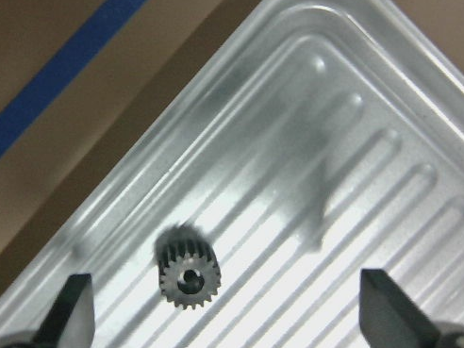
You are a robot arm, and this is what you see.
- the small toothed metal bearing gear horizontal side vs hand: Left.
